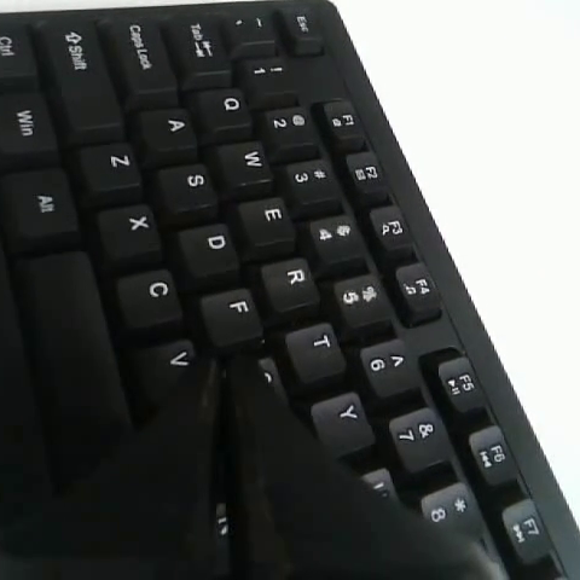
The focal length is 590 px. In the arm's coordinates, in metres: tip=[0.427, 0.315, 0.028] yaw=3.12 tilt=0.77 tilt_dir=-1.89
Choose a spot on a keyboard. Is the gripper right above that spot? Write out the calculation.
Keyboard: pixel (152, 187)
Spot straight below the gripper: (194, 441)
Offset right in the picture ≈ -0.012 m
Offset up in the picture ≈ 0.067 m
Picture right, in the arm's axes = (cos(yaw), sin(yaw)) = (cos(3.12), sin(3.12)) = (-1.000, 0.022)
Picture up, in the arm's axes = (-sin(yaw), cos(yaw)) = (-0.022, -1.000)
Move = offset right × picture right + offset up × picture up = -0.012 × (-1.000, 0.022) + 0.067 × (-0.022, -1.000) = (0.011, -0.067) m
Target = tip + move = (0.427, 0.315) + (0.011, -0.067) = (0.438, 0.248) m
Distance to move = √(0.011² + (-0.067)²) = 0.068 m
Lined up (within 0.02 m)? 0.068 ≥ 0.02, so no
